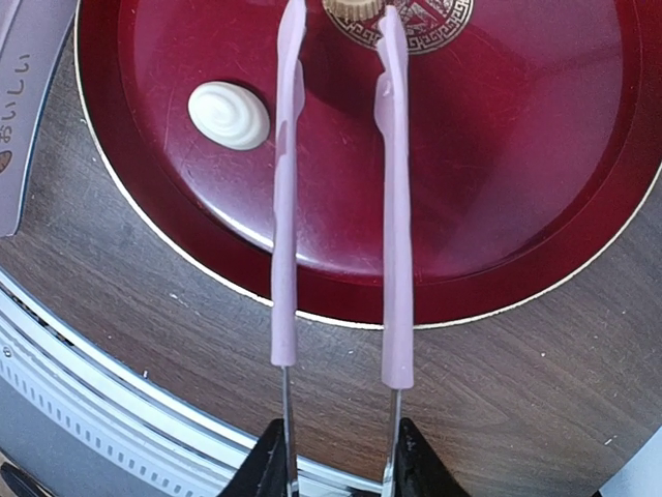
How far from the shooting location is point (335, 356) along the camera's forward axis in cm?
18.2

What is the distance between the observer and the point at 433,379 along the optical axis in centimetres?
18.4

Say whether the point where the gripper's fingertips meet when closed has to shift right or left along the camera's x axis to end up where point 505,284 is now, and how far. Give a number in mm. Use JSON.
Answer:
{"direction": "right", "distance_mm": 77}

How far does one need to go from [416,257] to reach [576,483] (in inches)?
11.23

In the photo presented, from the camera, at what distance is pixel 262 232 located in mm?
160

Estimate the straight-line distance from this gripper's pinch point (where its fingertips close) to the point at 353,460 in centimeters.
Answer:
14.5

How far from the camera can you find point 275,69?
139 mm

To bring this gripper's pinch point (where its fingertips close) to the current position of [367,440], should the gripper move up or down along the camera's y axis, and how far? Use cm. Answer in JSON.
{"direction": "down", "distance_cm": 6.9}

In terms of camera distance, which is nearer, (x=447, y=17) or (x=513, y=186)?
(x=447, y=17)

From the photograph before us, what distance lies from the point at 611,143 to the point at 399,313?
0.502ft

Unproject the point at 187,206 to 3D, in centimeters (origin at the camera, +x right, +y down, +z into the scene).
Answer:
(-7.0, -1.9, 15.5)

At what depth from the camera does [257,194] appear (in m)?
0.156

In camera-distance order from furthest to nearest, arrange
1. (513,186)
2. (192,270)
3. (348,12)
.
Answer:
(192,270) > (513,186) > (348,12)

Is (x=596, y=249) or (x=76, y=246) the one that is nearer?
(x=596, y=249)

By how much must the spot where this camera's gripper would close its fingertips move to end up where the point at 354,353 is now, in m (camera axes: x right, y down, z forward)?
(0.008, 0.003, 0.089)

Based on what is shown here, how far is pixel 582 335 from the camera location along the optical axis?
17.3cm

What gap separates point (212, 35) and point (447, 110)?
0.112 meters

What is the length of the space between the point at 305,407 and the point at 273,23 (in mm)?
204

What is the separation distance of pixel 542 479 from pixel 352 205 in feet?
0.907

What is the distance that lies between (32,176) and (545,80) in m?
0.295

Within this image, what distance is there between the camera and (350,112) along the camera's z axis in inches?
5.67

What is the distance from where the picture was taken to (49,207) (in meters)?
0.167

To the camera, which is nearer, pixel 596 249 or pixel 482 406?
pixel 596 249

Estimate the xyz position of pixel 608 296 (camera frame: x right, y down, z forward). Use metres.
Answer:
(0.163, 0.030, 0.165)

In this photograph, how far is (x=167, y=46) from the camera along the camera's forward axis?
0.136 metres

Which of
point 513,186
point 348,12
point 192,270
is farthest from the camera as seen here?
point 192,270

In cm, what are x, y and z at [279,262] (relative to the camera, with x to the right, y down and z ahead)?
(-1.4, 0.4, 8.8)
